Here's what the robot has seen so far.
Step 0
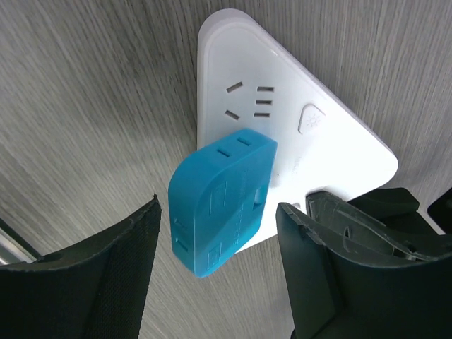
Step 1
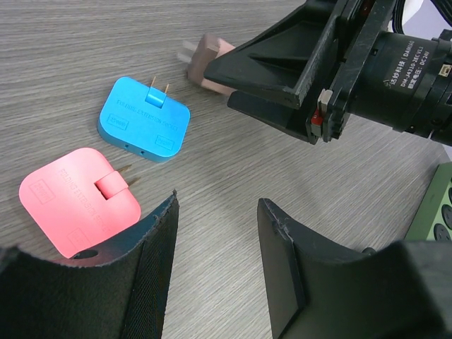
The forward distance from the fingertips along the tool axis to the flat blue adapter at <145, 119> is 92 millimeters.
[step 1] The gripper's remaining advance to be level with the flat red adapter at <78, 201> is 19 millimeters.
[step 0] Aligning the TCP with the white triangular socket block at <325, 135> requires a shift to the right.
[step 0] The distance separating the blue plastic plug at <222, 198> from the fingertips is 37 millimeters.
